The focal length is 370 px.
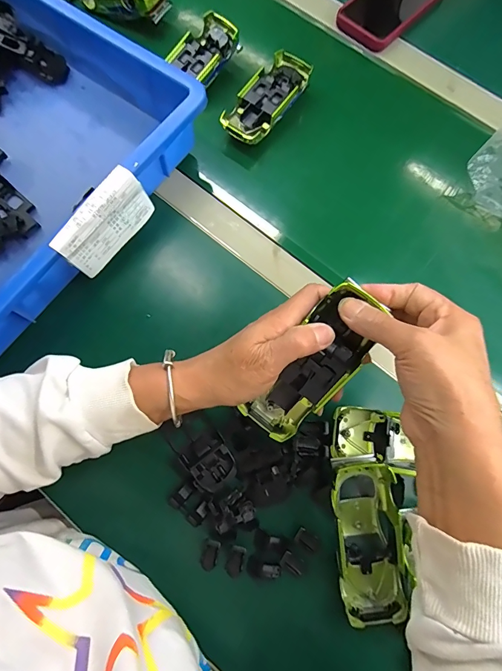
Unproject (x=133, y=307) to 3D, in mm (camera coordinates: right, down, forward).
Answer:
(-126, -30, 395)

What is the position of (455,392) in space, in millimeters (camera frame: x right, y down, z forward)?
(113, 31, 208)

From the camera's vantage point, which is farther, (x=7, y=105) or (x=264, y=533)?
(x=7, y=105)

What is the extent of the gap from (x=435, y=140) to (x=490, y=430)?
71.2 centimetres

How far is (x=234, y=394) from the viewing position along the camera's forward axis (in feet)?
0.89

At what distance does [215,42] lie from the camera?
1.491 feet

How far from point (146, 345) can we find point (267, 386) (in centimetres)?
17.0

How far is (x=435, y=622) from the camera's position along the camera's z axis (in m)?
0.20

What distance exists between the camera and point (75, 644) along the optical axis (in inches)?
8.46

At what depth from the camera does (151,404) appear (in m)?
0.28

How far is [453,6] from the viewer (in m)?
0.70

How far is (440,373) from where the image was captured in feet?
0.69

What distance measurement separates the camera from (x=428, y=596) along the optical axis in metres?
0.22

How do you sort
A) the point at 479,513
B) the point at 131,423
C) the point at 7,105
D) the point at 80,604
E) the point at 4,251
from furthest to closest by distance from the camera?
the point at 7,105 > the point at 4,251 > the point at 131,423 > the point at 80,604 > the point at 479,513

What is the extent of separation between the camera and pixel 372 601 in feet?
1.07

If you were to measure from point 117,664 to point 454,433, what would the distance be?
0.719 ft

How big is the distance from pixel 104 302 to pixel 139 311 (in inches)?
1.52

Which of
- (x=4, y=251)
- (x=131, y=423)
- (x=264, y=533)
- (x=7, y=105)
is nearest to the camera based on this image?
(x=131, y=423)

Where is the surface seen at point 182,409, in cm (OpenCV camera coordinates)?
(-5.3, 5.6, 28.5)

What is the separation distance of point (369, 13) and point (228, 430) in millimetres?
946

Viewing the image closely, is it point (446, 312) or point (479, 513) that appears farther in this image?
point (446, 312)

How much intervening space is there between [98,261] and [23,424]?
6.76 inches

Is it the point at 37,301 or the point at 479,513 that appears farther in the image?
the point at 37,301
